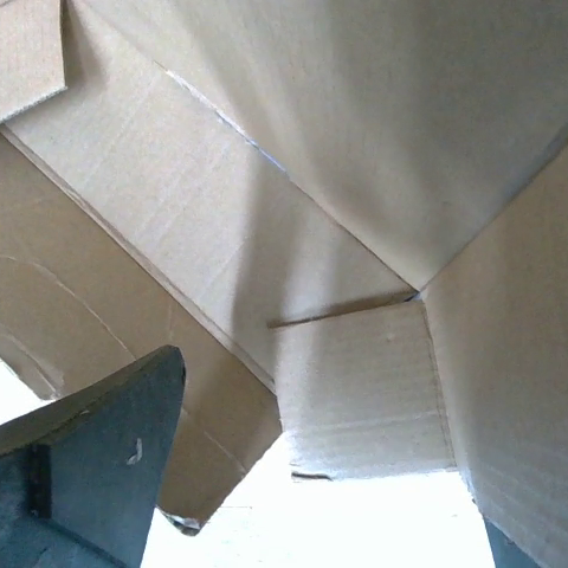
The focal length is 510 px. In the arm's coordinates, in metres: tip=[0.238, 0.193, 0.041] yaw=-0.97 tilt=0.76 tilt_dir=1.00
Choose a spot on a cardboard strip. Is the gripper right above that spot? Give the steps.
Cardboard strip: pixel (355, 378)
Spot straight below the gripper: (345, 331)
Error right in the image ~ 0.005 m
Error up in the image ~ -0.014 m
Image right, in the arm's axes = (cos(yaw), sin(yaw)) = (cos(-0.97), sin(-0.97)) = (0.565, -0.825)
Image up, in the arm's axes = (-sin(yaw), cos(yaw)) = (0.825, 0.565)
Move = error right * image right + error up * image up = 0.005 * (0.565, -0.825) + (-0.014) * (0.825, 0.565) = (-0.009, -0.012) m
New position = tip + move = (0.238, 0.193) + (-0.009, -0.012) = (0.229, 0.181) m
Length of the move = sqrt((-0.009)**2 + (-0.012)**2) = 0.015 m
Lined up (within 0.02 m)? 0.015 < 0.02, so yes
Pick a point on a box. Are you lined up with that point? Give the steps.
Box: pixel (439, 314)
Spot straight below the gripper: (345, 331)
Error right in the image ~ 0.031 m
Error up in the image ~ 0.010 m
Image right, in the arm's axes = (cos(yaw), sin(yaw)) = (cos(-0.97), sin(-0.97)) = (0.565, -0.825)
Image up, in the arm's axes = (-sin(yaw), cos(yaw)) = (0.825, 0.565)
Move = error right * image right + error up * image up = 0.031 * (0.565, -0.825) + 0.010 * (0.825, 0.565) = (0.026, -0.020) m
New position = tip + move = (0.238, 0.193) + (0.026, -0.020) = (0.264, 0.173) m
Length of the move = sqrt(0.026**2 + (-0.020)**2) = 0.033 m
Lined up (within 0.02 m)? 0.033 >= 0.02, so no
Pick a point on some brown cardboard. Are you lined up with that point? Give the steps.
Brown cardboard: pixel (38, 278)
Spot straight below the gripper: (345, 331)
Error right in the image ~ -0.095 m
Error up in the image ~ 0.018 m
Image right, in the arm's axes = (cos(yaw), sin(yaw)) = (cos(-0.97), sin(-0.97)) = (0.565, -0.825)
Image up, in the arm's axes = (-sin(yaw), cos(yaw)) = (0.825, 0.565)
Move = error right * image right + error up * image up = -0.095 * (0.565, -0.825) + 0.018 * (0.825, 0.565) = (-0.039, 0.089) m
New position = tip + move = (0.238, 0.193) + (-0.039, 0.089) = (0.199, 0.282) m
Length of the move = sqrt((-0.039)**2 + 0.089**2) = 0.097 m
Lined up (within 0.02 m)? 0.097 >= 0.02, so no
